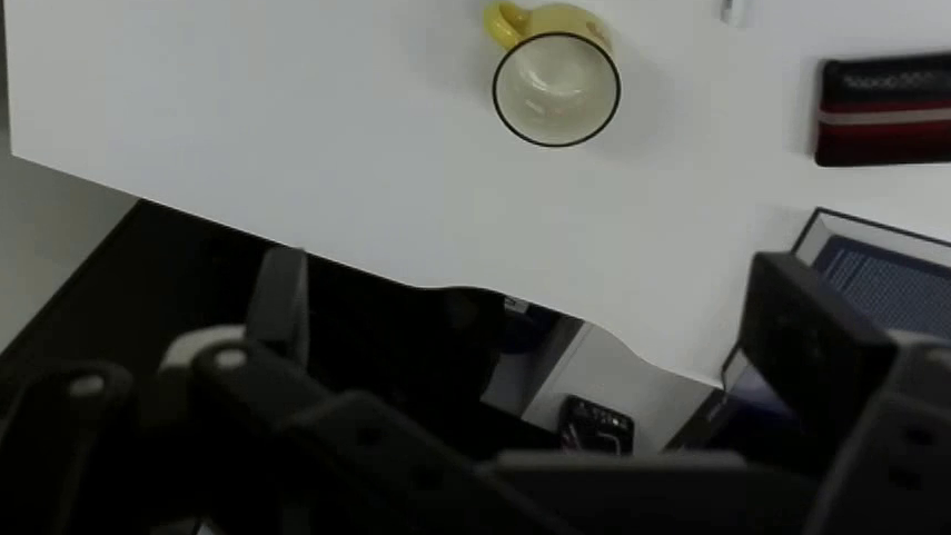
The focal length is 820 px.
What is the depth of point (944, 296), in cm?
67.7
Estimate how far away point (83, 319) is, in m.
1.087
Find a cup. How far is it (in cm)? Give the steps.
Pixel: (557, 75)
Edge pixels: (547, 5), (563, 146)
Size in pixels = sqrt((563 - 547)^2 + (146 - 5)^2) = 142 px
Actual size: about 11.4 cm
Distance from the camera = focal length * actual size / size in pixels = 820 * 11.4 / 142 = 65.8 cm
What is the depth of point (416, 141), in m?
0.775
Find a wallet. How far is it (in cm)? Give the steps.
Pixel: (893, 102)
Edge pixels: (896, 58), (901, 162)
Size in pixels = sqrt((901 - 896)^2 + (162 - 58)^2) = 104 px
Actual size: about 8.5 cm
Distance from the camera = focal length * actual size / size in pixels = 820 * 8.5 / 104 = 67.0 cm
